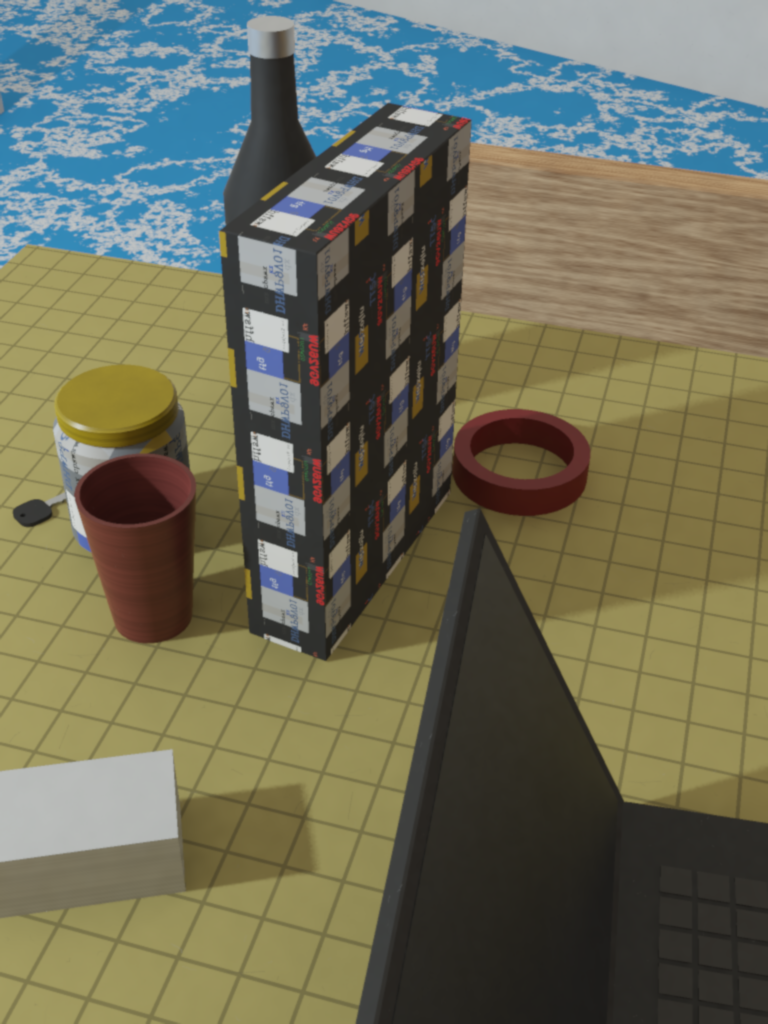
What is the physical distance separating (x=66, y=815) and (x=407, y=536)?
1.030 ft

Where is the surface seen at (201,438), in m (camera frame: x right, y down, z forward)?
(-0.140, -0.056, 0.969)

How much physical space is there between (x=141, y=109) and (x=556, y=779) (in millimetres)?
2864

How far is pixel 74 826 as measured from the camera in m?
0.63

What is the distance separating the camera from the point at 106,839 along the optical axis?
62.7cm

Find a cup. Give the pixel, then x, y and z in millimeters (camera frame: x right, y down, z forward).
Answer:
[142, 552], at (-141, 24, 739)

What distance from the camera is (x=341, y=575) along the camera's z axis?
0.77 metres

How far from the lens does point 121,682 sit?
2.531 feet

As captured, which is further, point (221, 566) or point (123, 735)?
point (221, 566)

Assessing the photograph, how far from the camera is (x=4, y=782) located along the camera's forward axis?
0.65 metres

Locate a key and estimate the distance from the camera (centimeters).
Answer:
(36, 511), 89.2 centimeters

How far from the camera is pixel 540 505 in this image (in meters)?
0.90

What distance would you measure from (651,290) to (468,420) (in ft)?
3.80

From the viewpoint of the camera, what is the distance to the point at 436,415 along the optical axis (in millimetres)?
841

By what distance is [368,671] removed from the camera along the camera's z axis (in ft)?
2.56

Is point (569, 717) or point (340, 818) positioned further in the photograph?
point (340, 818)

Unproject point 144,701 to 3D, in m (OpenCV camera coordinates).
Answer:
(-0.144, 0.114, 0.760)

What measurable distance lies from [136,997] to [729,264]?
165.0 centimetres

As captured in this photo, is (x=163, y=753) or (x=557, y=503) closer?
(x=163, y=753)
